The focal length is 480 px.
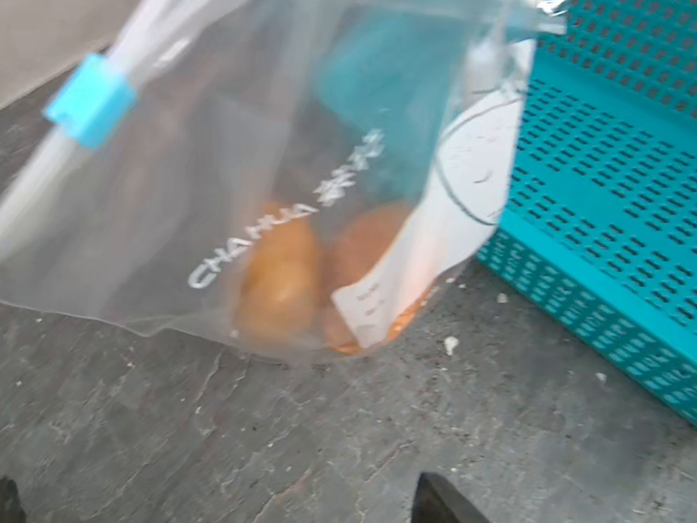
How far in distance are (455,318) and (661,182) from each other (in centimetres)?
19.2

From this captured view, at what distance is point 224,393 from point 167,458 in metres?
0.06

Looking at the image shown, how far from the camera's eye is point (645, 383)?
362mm

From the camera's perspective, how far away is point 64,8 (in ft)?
1.67

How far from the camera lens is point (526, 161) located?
453 millimetres

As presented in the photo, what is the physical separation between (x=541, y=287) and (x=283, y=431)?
0.19 meters

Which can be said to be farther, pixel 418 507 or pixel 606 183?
pixel 606 183

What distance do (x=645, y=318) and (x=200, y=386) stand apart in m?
0.27

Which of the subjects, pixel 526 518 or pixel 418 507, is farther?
pixel 526 518

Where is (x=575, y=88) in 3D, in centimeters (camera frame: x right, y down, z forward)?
(19.0, -14.5, 49.2)

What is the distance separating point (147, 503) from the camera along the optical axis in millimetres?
322

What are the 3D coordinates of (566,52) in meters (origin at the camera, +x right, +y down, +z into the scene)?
(0.185, -0.177, 0.494)

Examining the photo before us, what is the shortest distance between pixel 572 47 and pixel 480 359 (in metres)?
0.28

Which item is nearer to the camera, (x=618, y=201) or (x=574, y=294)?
(x=574, y=294)

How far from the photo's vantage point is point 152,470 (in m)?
0.33

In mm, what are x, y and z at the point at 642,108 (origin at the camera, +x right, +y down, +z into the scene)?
(233, -122, 480)

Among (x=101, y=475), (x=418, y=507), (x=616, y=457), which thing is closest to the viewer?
(x=418, y=507)

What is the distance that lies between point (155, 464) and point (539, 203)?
1.151ft

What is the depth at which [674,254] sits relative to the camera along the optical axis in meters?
0.42

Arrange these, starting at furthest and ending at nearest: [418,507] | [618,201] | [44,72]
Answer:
[44,72], [618,201], [418,507]

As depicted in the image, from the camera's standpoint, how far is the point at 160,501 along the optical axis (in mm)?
323

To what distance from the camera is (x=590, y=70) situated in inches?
19.03

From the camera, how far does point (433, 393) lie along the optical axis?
0.37 m
